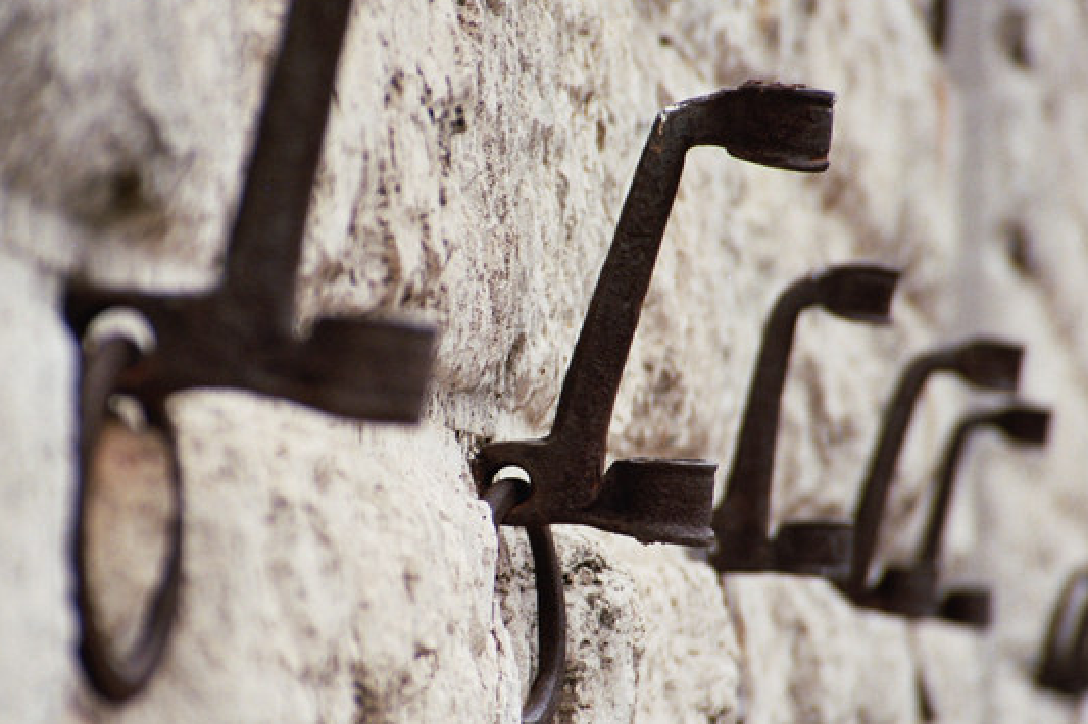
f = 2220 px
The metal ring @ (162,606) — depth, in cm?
82.4
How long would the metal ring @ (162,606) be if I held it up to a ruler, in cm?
13.2
